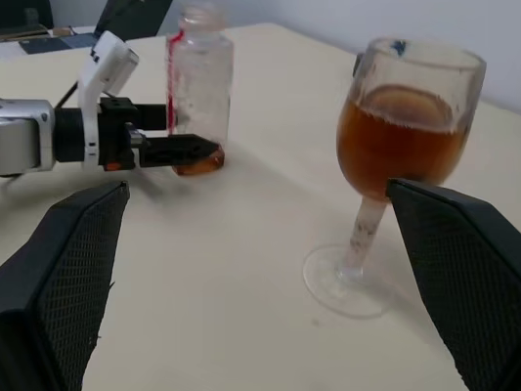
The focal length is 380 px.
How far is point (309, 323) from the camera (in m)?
0.226
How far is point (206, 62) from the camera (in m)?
0.300
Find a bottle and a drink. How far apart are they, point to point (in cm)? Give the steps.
Bottle: pixel (199, 51), depth ≈ 29.5 cm
Drink: pixel (397, 134), depth ≈ 18.6 cm
Offset in the image plane ≈ 12.4 cm
Depth offset = 29.5 - 18.6 = 10.9 cm
Distance = √(offset in the image plane² + depth offset²) = √(12.4² + 10.9²) = 16.5 cm
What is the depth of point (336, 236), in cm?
29.1
